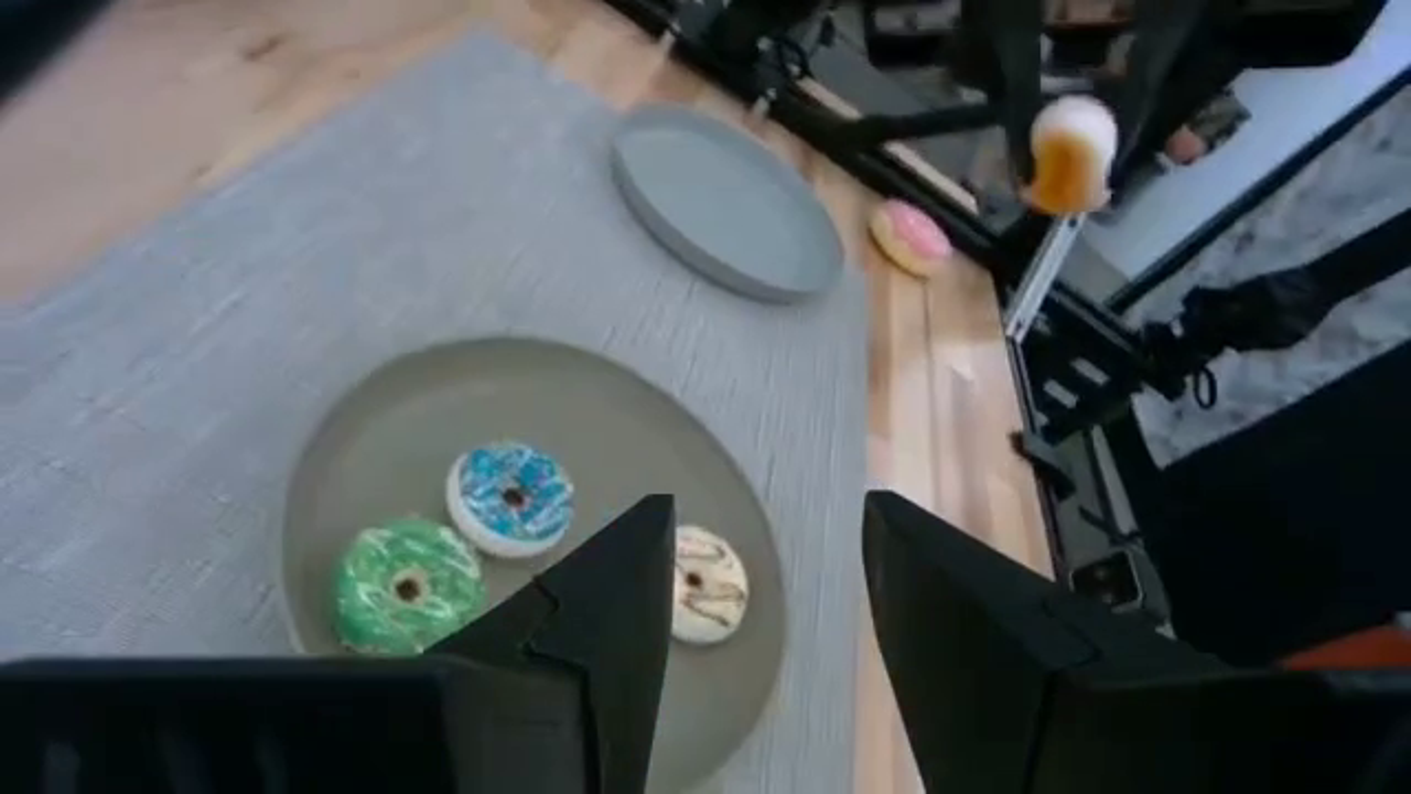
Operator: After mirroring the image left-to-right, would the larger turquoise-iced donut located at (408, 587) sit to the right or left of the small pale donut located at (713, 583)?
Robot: Right
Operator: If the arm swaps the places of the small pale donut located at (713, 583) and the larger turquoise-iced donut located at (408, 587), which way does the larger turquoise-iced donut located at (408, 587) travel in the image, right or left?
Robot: Right
